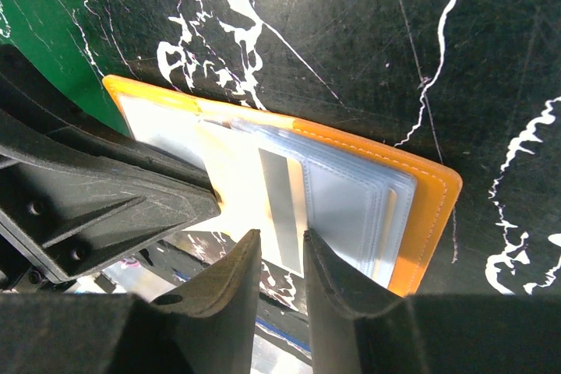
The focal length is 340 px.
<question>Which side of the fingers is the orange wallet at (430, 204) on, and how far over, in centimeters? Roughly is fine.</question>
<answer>Right 5 cm.</answer>
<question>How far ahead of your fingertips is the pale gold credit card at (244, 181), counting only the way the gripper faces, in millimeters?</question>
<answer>Approximately 17 mm.</answer>
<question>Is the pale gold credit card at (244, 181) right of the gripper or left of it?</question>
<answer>Left.</answer>
